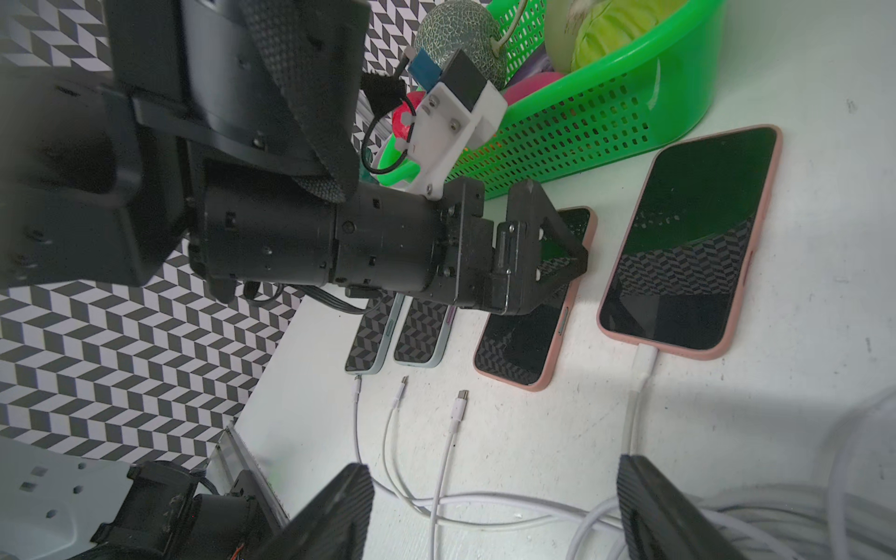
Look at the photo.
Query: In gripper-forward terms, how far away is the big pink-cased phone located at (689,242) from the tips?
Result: 4.8 inches
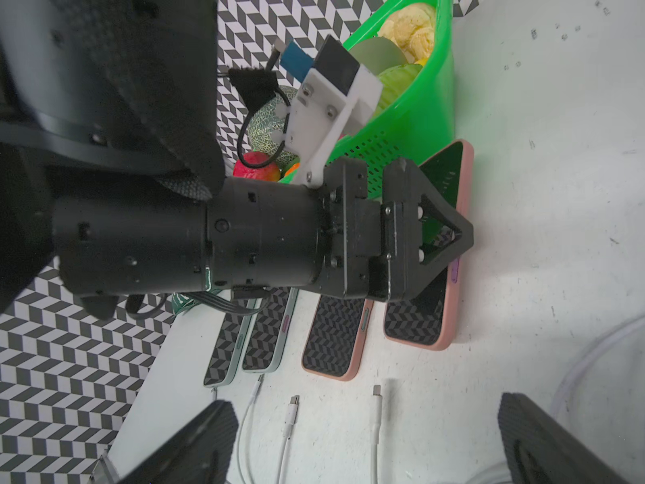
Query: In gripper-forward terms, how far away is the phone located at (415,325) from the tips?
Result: 3.4 inches
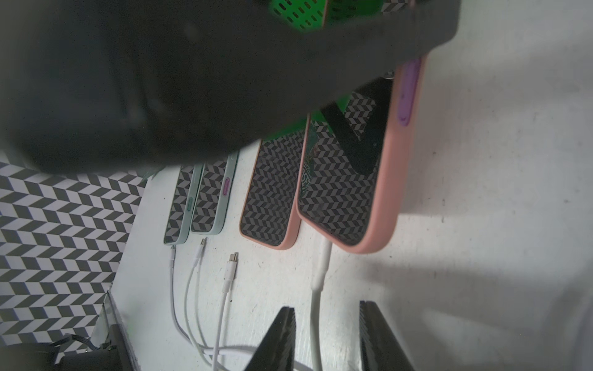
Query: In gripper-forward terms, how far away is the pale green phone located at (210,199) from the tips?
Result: 6.1 inches
